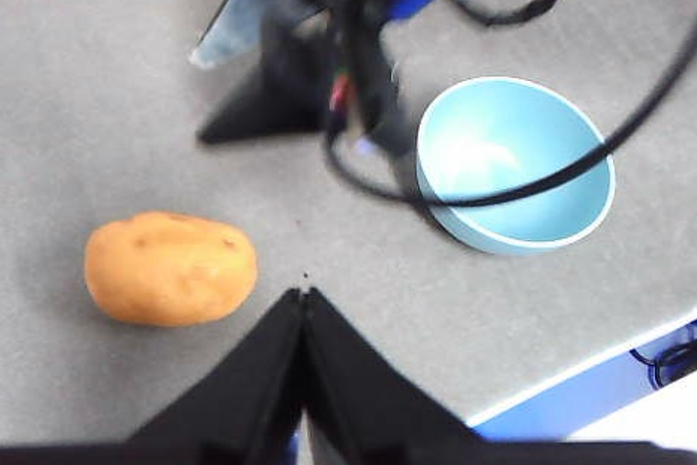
Q1. State whether the blue bowl at <514, 164> appears left or right of the gripper.
[A] right
[B] left
A1. [A]

Q2. How far should you strafe to line up with the potato at <173, 267>?
[A] left: 67 mm
[B] right: 67 mm
A2. [A]

Q3. how far do the fingers have to go forward to get to the potato at <173, 267>
[A] 206 mm
[B] 322 mm
[C] 503 mm
A3. [A]

Q4. How far is the blue bowl at <514, 164> in front of your fingers, counting only the gripper's forward direction?
[A] 169 mm
[B] 330 mm
A4. [B]

